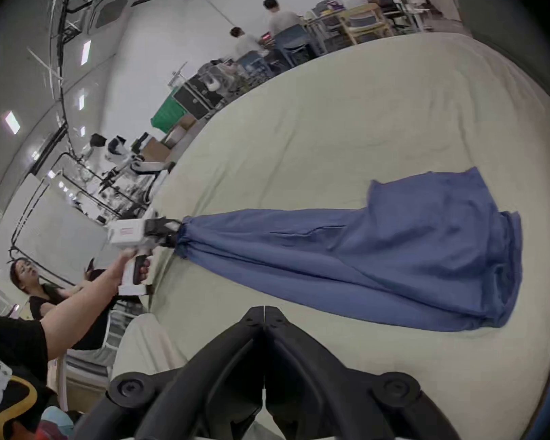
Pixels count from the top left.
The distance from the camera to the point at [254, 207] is 15.9 inches.
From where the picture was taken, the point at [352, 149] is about 13.1 inches away.
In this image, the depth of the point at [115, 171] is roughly 70.7 inches.
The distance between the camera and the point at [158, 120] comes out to 282.8 inches.
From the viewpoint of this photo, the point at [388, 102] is 13.5 inches away.
